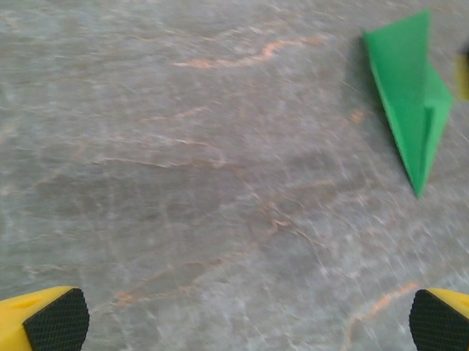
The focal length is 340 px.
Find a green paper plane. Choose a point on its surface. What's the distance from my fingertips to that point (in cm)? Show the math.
Where the fingertips would meet: at (248, 303), depth ≈ 9.4 cm
Green paper plane: at (415, 97), depth ≈ 32.4 cm
Ahead = object depth - fingertip depth = 32.4 - 9.4 = 23.0 cm
Right of the fingertips ≈ 16.6 cm
Down from the fingertips ≈ -11.5 cm
Distance = √(ahead² + right² + down²) = √(23.0² + 16.6² + (-11.5)²) = 30.6 cm
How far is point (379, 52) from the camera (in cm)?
35.8
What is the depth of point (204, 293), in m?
0.234
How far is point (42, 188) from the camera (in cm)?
22.9
